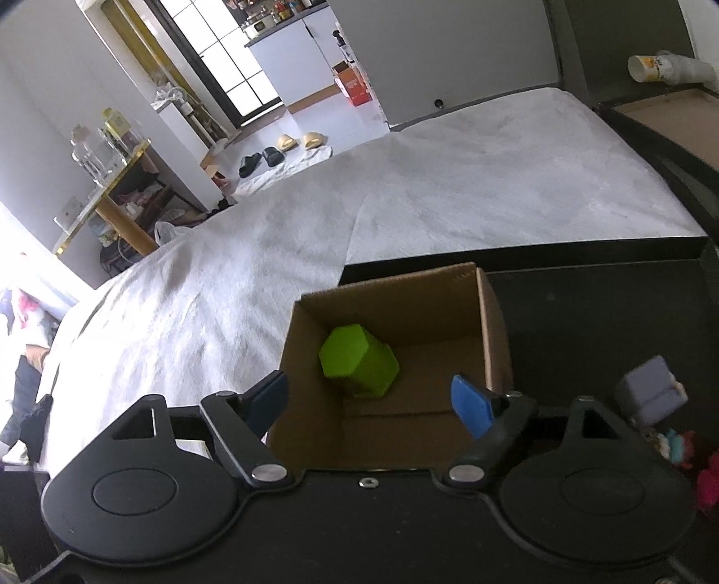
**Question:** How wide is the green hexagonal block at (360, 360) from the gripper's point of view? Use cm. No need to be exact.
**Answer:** Roughly 5 centimetres

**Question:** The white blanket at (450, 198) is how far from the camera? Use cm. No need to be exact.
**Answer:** Roughly 42 centimetres

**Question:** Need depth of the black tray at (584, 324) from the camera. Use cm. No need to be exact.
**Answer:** Roughly 25 centimetres

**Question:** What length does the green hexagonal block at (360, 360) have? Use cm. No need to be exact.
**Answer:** Roughly 7 centimetres

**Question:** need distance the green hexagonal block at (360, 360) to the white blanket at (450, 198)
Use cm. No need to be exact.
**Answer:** Roughly 27 centimetres

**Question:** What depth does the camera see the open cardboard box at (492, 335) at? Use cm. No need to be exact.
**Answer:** Roughly 17 centimetres

